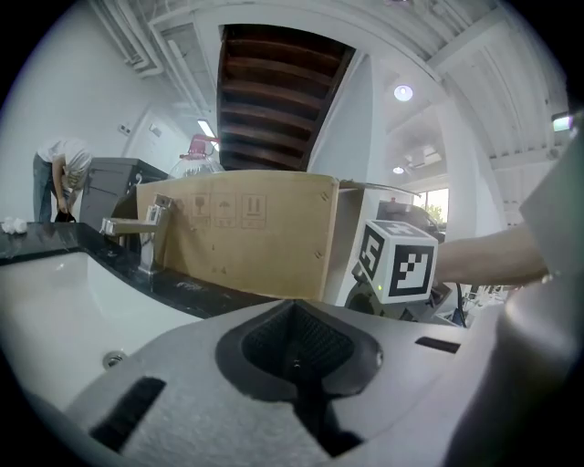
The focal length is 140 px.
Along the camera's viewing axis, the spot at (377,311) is 0.144 m out.
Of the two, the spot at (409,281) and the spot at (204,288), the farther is the spot at (204,288).
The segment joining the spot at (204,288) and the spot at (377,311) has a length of 0.322 m.
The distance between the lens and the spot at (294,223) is 0.275 m.
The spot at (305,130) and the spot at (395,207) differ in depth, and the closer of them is the spot at (395,207).
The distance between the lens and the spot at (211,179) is 0.255 m.
